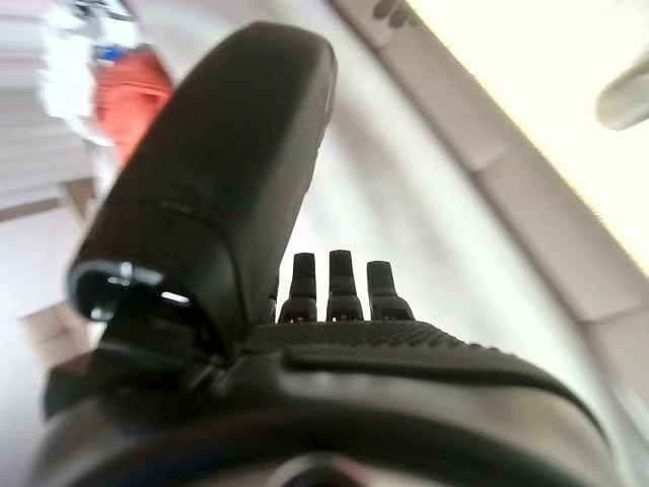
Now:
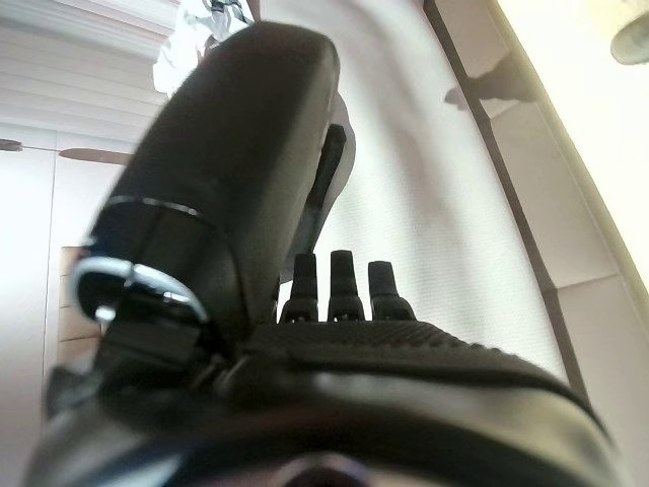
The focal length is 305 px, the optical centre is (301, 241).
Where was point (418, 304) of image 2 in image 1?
[387, 241]
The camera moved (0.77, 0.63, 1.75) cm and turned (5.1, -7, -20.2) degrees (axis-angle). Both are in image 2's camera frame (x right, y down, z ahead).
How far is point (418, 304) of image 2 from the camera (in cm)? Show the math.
In image 1: (387, 241)
Lens distortion: small
With the camera's turn undone = (387, 241) rotated by (-5.1, 7, 20.2) degrees = (419, 306)
Disparity in y = 306 - 304 = 2 px, too small to triangulate
Depth ≈ 33.2 cm
